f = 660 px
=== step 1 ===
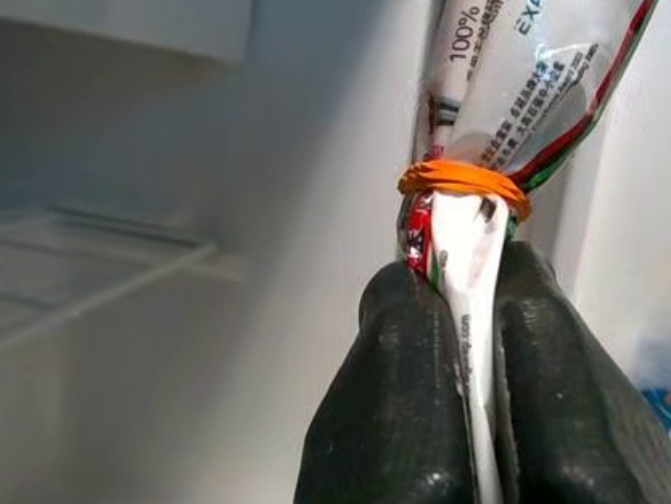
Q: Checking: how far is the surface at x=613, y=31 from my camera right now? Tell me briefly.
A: Somewhere near 8.8 cm.
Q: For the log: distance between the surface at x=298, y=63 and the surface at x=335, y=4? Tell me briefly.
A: Close to 3.6 cm.
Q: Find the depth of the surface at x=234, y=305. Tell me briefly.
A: Estimated at 38.8 cm.
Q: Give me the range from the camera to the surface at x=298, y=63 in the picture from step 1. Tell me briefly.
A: 34.4 cm from the camera.
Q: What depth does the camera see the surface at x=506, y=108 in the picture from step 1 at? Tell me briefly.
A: Estimated at 8.8 cm.
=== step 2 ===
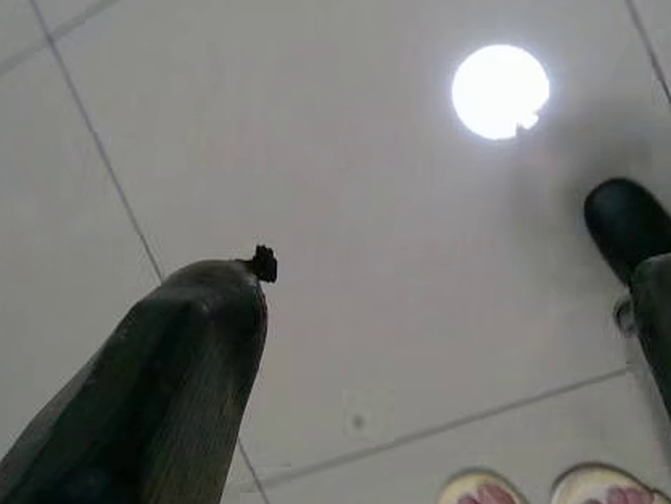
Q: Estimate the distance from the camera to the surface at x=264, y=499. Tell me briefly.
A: The depth is 86.1 cm.
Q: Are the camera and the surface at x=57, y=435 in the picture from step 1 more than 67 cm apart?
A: no
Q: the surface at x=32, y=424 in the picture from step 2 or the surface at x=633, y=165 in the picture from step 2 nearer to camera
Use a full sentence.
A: The surface at x=32, y=424 in the picture from step 2 is the nearer one.
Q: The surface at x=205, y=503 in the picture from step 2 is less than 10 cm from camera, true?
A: yes
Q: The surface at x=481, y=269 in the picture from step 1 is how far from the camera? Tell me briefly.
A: Roughly 7.8 cm from the viewpoint.
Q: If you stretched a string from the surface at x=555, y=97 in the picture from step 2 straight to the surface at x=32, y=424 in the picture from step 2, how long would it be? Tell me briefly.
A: roughly 63.7 cm
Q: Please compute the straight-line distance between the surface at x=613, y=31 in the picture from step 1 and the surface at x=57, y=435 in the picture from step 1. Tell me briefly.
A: The distance is about 41.2 cm.
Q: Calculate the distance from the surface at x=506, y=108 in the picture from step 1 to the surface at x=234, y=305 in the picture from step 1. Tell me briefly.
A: It's about 31.4 cm.
